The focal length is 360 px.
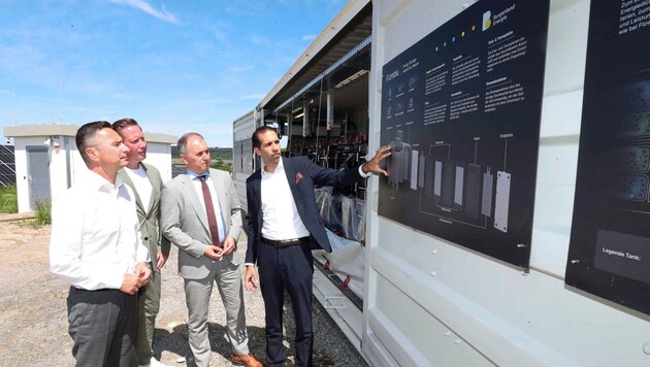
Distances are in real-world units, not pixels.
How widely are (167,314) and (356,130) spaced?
4850 millimetres

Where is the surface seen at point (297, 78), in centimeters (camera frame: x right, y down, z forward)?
(-36, -139, 473)

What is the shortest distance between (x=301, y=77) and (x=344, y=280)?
2794mm

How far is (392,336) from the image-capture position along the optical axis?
210cm

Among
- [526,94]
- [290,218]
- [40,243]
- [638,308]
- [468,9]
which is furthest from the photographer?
[40,243]

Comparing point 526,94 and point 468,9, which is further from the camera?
point 468,9

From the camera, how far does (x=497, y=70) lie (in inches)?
49.1

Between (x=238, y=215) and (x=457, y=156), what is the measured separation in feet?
6.81

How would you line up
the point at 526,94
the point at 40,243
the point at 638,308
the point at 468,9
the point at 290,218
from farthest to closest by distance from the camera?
the point at 40,243, the point at 290,218, the point at 468,9, the point at 526,94, the point at 638,308

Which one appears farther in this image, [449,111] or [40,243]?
[40,243]

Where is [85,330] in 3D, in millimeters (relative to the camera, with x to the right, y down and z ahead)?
(-1228, 753, 1827)

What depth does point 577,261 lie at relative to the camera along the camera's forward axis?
963mm

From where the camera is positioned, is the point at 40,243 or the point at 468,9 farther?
the point at 40,243

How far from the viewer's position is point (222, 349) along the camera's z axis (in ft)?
10.7

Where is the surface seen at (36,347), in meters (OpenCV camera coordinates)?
(-2.71, 1.54, 3.35)

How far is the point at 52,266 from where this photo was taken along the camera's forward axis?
177 centimetres

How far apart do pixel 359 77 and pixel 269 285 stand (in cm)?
318

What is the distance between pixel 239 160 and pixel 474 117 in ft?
24.3

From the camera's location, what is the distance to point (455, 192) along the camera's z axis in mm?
1487

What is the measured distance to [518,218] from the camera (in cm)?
116

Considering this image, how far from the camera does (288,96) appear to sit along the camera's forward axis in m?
6.05

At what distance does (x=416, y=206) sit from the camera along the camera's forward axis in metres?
1.83

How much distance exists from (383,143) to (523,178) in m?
1.18
